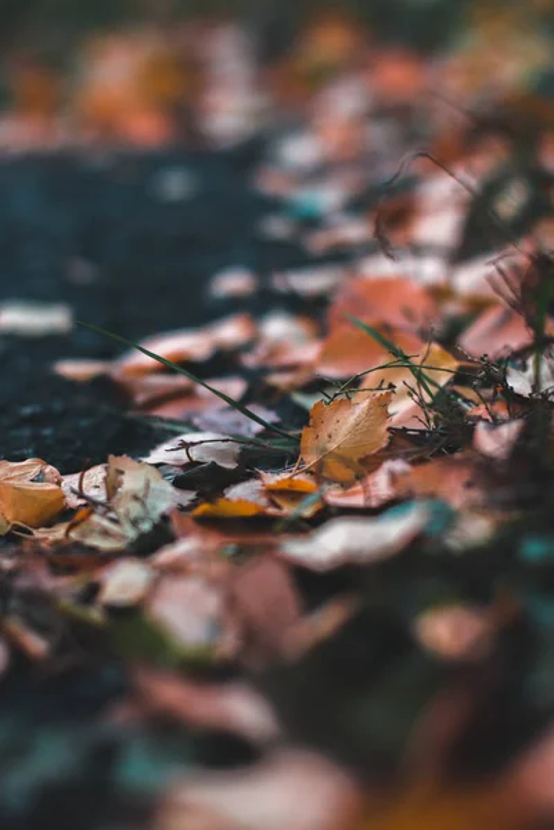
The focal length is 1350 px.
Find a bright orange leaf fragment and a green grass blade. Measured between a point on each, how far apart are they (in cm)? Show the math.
Bright orange leaf fragment: at (345, 435), depth ≈ 57.1 cm
Green grass blade: at (190, 378), depth ≈ 58.5 cm
Gap in the image plane ≈ 7.1 cm
Depth gap = 58.5 − 57.1 = 1.4 cm
Distance = √(gap in the image plane² + depth gap²) = √(7.1² + 1.4²) = 7.2 cm
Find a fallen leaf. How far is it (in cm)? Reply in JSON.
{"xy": [356, 540], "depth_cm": 49.0}
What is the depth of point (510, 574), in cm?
47.5
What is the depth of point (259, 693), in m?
0.44
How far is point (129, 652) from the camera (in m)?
0.47
